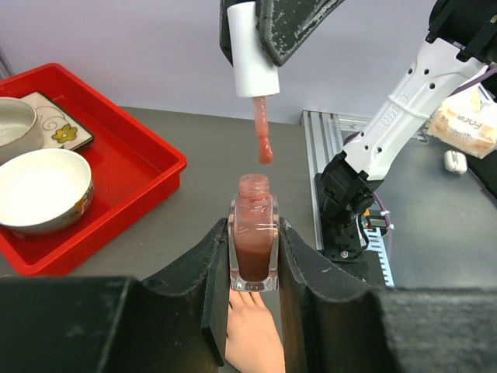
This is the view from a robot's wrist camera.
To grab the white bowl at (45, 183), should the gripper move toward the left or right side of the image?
left
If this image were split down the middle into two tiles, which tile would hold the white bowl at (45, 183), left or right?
left
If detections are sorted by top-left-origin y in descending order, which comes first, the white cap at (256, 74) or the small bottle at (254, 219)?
the small bottle
